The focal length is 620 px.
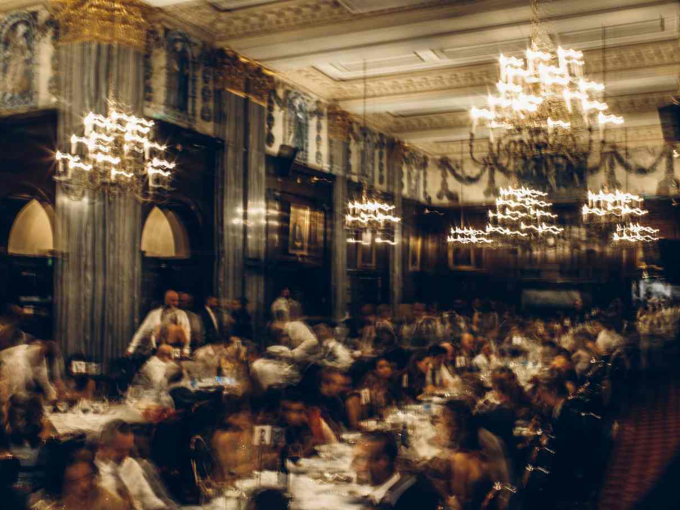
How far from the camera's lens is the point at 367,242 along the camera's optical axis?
36.6 feet

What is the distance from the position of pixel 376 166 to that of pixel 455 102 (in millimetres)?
1742

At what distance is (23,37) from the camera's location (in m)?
6.26

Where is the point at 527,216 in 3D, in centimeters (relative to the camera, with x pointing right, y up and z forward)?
(269, 56, 890)

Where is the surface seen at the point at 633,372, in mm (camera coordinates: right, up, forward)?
(4073, -1636, 8650)

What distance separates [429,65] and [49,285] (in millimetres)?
5907

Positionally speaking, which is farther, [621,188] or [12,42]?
[621,188]

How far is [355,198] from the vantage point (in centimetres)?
1104

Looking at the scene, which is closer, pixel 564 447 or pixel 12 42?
pixel 564 447

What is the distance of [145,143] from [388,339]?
15.6 ft

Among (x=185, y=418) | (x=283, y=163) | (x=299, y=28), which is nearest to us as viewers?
(x=185, y=418)

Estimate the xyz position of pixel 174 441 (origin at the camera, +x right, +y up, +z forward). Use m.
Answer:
(-1.02, -1.15, 3.81)

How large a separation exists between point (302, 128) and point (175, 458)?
707 centimetres

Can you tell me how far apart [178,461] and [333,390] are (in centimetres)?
151

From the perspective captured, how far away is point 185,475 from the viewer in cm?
361

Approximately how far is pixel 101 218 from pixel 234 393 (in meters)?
2.72

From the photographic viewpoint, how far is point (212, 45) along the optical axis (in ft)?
26.7

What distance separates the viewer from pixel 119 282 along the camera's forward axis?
21.8 ft

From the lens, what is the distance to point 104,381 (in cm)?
528

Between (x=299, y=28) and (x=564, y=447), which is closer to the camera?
(x=564, y=447)

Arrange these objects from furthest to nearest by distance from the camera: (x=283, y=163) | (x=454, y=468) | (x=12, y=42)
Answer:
(x=283, y=163)
(x=12, y=42)
(x=454, y=468)

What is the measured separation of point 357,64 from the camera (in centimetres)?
916

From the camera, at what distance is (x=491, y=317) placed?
9098mm
